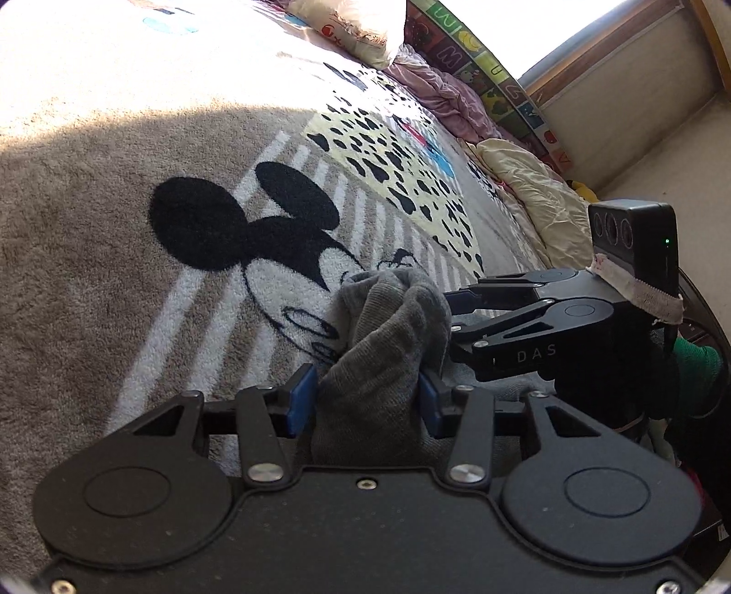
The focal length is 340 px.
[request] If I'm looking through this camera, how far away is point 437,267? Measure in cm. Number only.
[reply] 35
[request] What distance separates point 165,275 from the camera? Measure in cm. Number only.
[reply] 14
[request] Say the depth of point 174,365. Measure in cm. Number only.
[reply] 12
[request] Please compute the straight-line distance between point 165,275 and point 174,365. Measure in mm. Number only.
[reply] 43
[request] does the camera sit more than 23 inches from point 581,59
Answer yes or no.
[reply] yes
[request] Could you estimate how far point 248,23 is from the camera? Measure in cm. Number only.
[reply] 43
